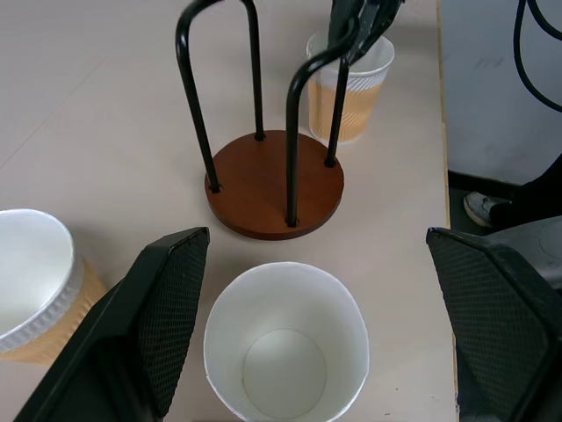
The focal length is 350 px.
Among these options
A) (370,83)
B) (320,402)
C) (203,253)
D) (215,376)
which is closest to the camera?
(203,253)

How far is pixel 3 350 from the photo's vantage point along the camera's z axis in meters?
0.158

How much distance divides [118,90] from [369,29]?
11.70 inches

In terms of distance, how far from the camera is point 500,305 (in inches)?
2.74

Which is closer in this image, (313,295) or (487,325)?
(487,325)

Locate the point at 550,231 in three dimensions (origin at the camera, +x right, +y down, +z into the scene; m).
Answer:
(0.319, 0.023, 0.406)

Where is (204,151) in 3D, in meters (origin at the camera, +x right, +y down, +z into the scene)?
(-0.051, -0.040, 0.230)

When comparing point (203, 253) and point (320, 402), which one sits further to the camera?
point (320, 402)

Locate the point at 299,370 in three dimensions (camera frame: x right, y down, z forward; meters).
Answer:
(0.012, 0.102, 0.223)

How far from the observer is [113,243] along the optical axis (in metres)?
0.272

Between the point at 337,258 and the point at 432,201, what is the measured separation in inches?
4.09

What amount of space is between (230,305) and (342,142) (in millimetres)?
217

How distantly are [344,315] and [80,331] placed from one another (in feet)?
0.430

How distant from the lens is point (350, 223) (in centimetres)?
28.4

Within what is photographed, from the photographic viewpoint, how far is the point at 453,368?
22.6cm

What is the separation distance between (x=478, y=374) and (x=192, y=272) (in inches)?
2.83

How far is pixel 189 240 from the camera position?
0.286 ft

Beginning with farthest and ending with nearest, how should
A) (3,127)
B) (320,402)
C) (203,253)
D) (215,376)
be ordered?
1. (3,127)
2. (320,402)
3. (215,376)
4. (203,253)

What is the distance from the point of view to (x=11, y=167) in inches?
12.24

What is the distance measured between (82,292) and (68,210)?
137 mm

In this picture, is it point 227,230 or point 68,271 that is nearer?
point 68,271

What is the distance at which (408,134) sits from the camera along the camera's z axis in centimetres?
34.4

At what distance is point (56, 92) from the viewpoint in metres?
0.369
